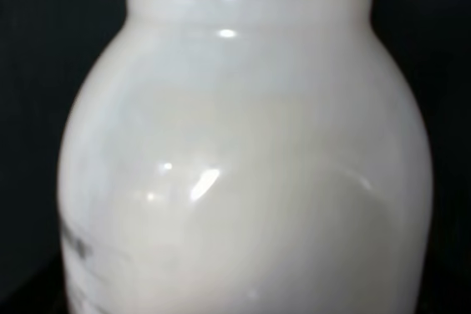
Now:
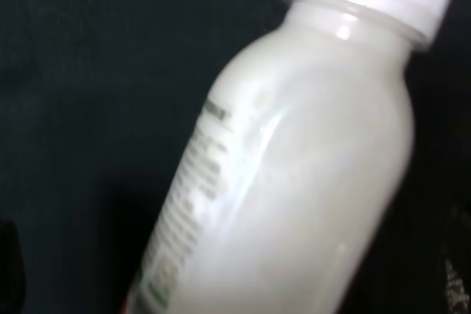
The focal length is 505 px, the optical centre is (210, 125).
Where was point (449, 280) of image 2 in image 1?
on the gripper
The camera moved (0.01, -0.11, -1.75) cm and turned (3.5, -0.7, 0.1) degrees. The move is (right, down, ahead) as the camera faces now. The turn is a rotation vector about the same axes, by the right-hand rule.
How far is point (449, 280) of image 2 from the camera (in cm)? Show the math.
Same point in image 1: it moves with the camera, so can't triangulate
Depth: about 9.6 cm
